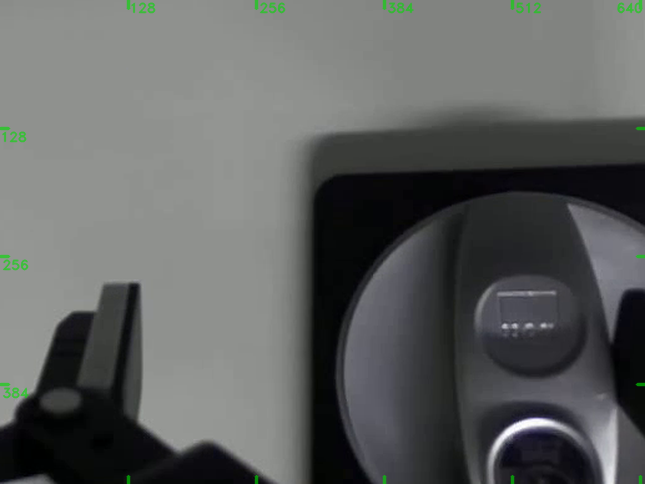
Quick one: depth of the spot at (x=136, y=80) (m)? 0.214 meters
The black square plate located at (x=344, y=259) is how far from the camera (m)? 0.195 meters
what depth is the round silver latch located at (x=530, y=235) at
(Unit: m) 0.186 meters
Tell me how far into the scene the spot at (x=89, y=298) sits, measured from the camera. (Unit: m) 0.204 meters
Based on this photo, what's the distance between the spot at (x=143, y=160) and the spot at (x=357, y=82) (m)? 0.056 meters
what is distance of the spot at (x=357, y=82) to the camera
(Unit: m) 0.206 meters
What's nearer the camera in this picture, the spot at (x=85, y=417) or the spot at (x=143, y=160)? the spot at (x=85, y=417)
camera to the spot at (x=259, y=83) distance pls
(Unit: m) 0.209 meters
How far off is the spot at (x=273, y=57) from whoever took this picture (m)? 0.210 meters
